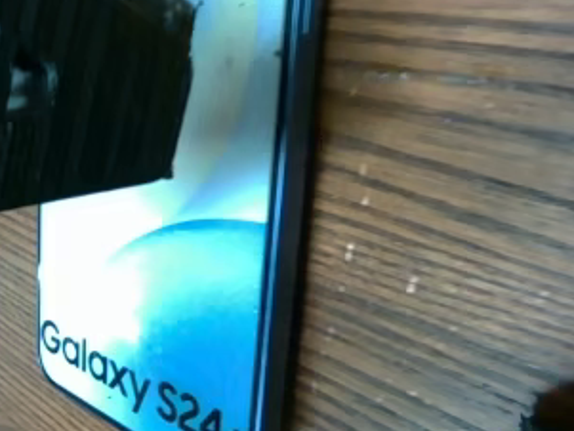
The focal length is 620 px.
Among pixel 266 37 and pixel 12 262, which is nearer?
pixel 266 37

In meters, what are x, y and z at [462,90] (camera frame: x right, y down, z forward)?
(0.027, -0.020, 0.101)

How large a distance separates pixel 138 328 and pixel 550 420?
83mm

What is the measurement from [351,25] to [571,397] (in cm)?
7.0

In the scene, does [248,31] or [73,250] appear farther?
[73,250]

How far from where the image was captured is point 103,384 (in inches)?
5.74

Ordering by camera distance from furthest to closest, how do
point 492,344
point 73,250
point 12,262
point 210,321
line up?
point 12,262 > point 73,250 > point 210,321 > point 492,344

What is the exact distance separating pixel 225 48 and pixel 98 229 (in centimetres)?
5.3

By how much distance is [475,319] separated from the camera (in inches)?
4.14

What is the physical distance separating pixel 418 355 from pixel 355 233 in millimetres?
24

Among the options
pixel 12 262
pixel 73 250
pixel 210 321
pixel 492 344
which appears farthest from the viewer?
pixel 12 262

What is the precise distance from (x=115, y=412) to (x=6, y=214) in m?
0.078

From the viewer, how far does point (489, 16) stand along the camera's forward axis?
3.83 inches

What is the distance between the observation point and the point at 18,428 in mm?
197

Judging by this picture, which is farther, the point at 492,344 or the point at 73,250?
the point at 73,250

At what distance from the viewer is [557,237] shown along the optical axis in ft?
0.317

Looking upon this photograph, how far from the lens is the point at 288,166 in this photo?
0.367ft

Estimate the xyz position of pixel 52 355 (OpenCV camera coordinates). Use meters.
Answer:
(-0.062, 0.037, 0.156)

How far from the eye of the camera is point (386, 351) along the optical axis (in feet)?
0.379

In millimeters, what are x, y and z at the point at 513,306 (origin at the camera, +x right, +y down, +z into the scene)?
(35, 14, 102)

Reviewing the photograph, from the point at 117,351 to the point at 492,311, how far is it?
0.084 meters

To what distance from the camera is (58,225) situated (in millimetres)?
148

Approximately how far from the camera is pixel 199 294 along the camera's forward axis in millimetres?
125
